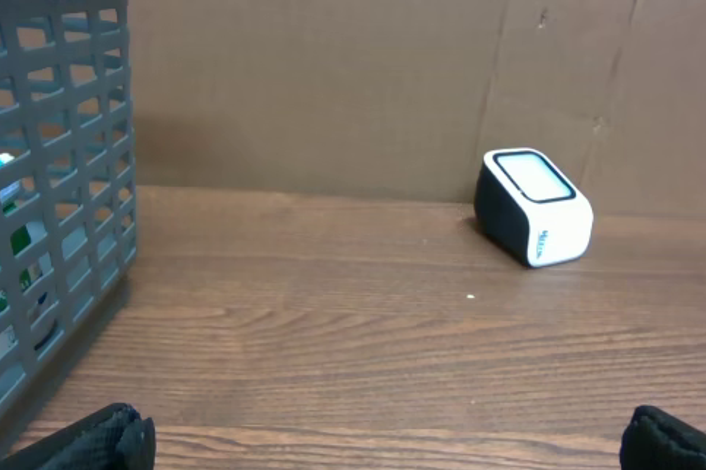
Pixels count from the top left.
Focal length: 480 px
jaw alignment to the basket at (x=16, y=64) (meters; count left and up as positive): 0.159, 0.060
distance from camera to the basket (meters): 0.210
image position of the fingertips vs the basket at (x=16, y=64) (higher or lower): lower
